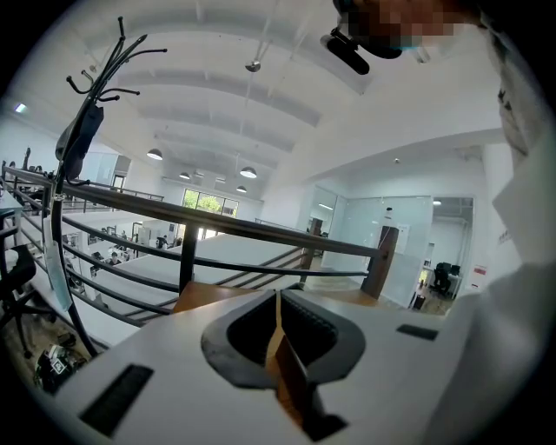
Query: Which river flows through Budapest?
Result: The Danube
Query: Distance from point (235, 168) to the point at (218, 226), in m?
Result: Around 5.94m, point to point.
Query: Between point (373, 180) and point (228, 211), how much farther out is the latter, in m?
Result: The gap is 2.61m.
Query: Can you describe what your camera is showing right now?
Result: A fisheye view of a bright, high-ceilinged office with a railing behind a pale surface, a coat stand on the left, glass partitions on the right and a gripper at the bottom.
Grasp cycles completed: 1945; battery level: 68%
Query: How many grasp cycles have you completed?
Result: I have completed 1945 grasp cycles.
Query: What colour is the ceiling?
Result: White
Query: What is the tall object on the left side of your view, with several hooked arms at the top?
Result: It is a dark coat stand with something hanging from it.
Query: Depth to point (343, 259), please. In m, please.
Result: About 3.52m from the camera.
